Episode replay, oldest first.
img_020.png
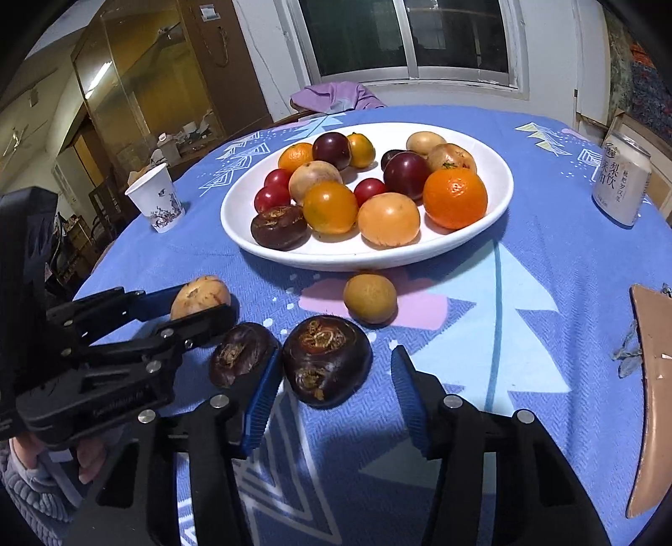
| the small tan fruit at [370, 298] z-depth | 0.127 m |
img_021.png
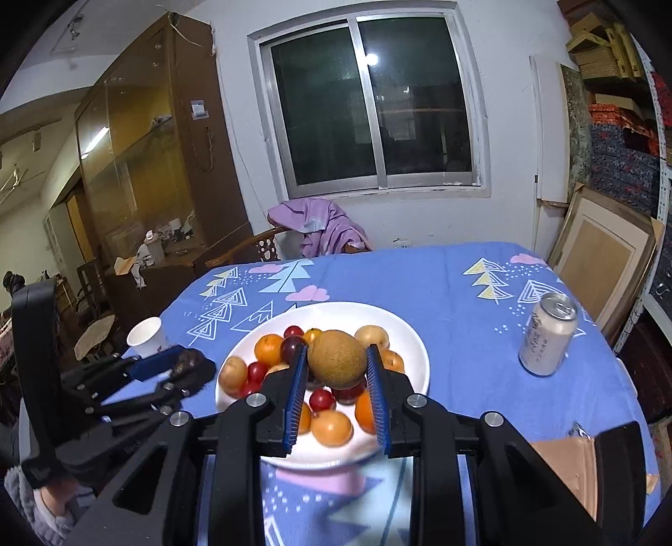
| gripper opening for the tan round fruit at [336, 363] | 0.026 m |
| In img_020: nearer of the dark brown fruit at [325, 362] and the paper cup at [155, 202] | the dark brown fruit |
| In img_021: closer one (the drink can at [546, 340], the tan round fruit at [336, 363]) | the tan round fruit |
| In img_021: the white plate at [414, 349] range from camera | 0.293 m |
